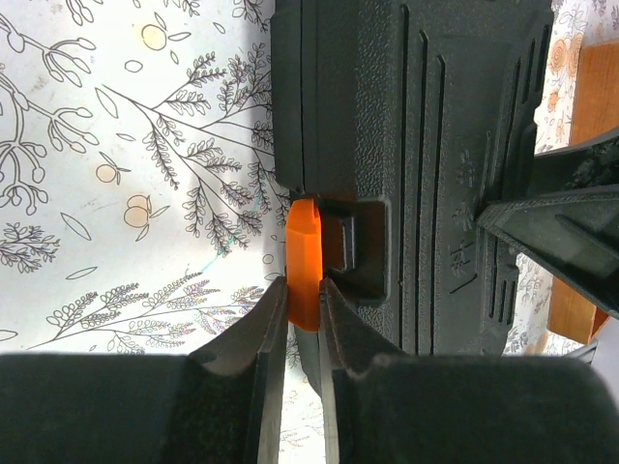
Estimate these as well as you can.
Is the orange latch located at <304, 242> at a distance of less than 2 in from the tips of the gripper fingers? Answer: Yes
